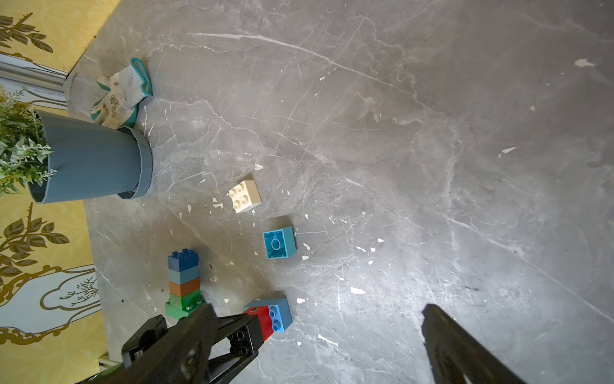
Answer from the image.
Please find the distance between the plant pot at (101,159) and the gripper's fingertips. Roughly 448 mm
